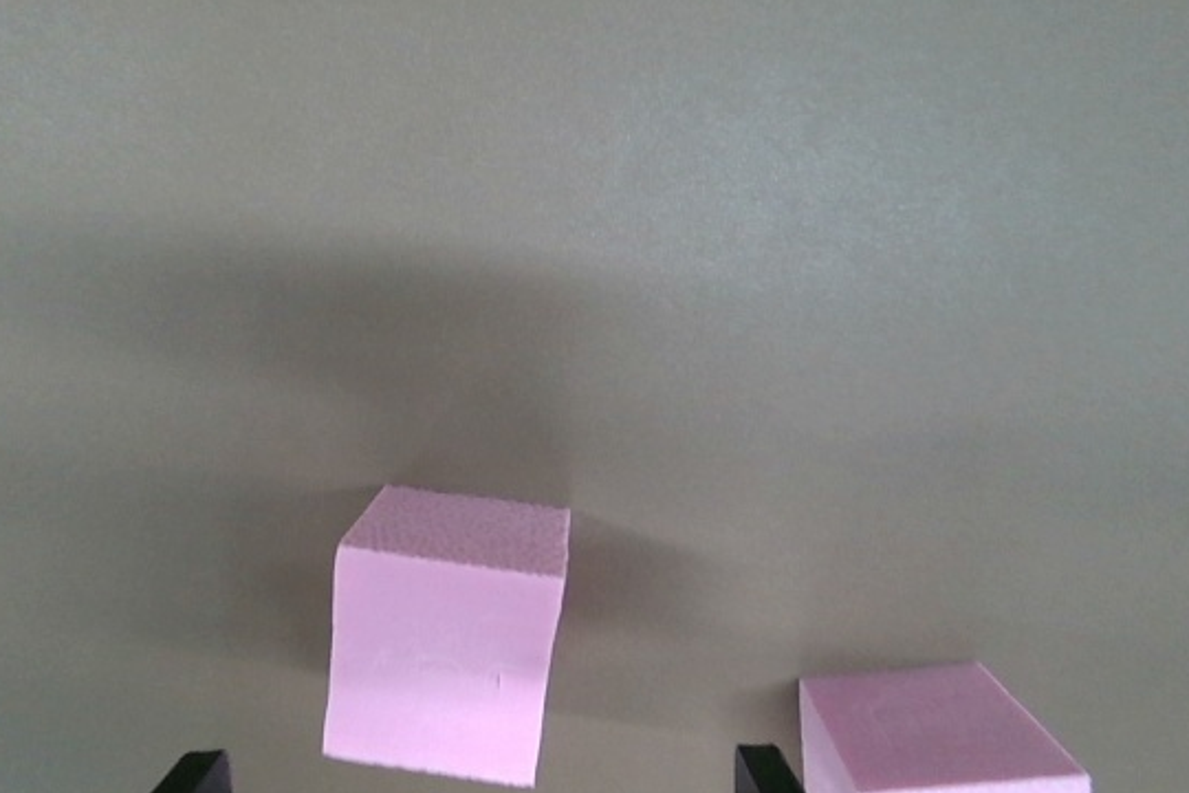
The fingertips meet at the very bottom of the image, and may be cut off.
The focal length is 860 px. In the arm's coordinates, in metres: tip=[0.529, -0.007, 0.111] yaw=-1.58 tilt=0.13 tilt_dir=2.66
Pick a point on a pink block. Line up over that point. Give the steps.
Pink block: at (450, 582)
Spot straight below the gripper: (509, 632)
Gap right in the image ≈ -0.014 m
Gap up in the image ≈ 0.014 m
Image right, in the arm's axes = (cos(yaw), sin(yaw)) = (cos(-1.58), sin(-1.58)) = (-0.009, -1.000)
Image up, in the arm's axes = (-sin(yaw), cos(yaw)) = (1.000, -0.009)
Move = gap right * image right + gap up * image up = -0.014 * (-0.009, -1.000) + 0.014 * (1.000, -0.009) = (0.014, 0.014) m
New position = tip + move = (0.529, -0.007) + (0.014, 0.014) = (0.543, 0.007) m
Distance to move = sqrt(0.014^2 + 0.014^2) = 0.01980 m
Lined up already (within 0.02 m)? 0.01980 < 0.02, so yes
